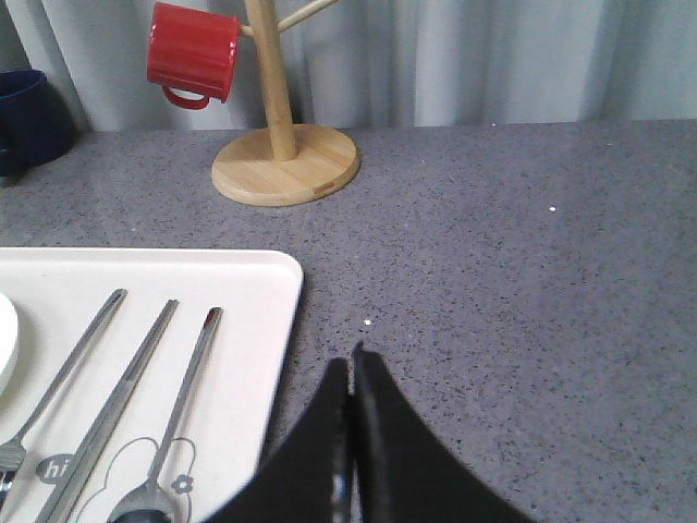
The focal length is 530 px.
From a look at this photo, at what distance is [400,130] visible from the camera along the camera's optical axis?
599 mm

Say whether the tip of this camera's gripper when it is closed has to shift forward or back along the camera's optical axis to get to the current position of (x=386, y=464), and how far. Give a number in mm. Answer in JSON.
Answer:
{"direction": "back", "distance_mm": 43}

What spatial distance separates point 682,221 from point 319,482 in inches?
18.37

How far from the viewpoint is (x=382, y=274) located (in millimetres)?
414

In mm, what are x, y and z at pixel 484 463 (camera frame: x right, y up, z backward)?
(75, -115, -290)

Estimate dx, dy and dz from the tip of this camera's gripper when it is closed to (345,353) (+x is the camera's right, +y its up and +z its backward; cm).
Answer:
(-0.3, -3.7, -23.8)

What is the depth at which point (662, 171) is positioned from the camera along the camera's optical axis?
50.0 centimetres

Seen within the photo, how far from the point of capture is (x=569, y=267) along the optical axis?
0.407 meters

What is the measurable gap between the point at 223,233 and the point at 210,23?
0.172m

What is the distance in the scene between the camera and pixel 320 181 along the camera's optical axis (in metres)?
0.504

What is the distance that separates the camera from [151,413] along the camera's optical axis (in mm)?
329

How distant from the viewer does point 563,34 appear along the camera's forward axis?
53.8cm

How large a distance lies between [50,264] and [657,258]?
1.570 ft

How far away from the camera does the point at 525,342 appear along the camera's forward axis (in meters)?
0.353

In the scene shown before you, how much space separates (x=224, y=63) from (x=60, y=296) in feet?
0.740

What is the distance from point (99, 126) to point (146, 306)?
1.104 ft

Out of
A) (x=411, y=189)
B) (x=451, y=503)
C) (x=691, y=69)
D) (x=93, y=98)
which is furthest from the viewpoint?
(x=93, y=98)

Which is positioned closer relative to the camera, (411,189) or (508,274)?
(508,274)

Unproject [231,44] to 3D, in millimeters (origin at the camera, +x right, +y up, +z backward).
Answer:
(-93, 168, -442)

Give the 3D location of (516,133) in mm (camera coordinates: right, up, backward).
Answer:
(183, 123, -576)

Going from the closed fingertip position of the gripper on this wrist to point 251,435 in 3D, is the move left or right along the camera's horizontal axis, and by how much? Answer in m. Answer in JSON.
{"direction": "left", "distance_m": 0.057}

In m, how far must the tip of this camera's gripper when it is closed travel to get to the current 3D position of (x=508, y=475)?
0.206

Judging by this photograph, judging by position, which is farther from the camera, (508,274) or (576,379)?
(508,274)

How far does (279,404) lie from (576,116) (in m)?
0.456

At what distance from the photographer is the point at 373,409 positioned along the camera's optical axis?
0.291 feet

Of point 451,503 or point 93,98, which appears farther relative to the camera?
point 93,98

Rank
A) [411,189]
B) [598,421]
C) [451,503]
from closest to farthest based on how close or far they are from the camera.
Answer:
[451,503] → [598,421] → [411,189]
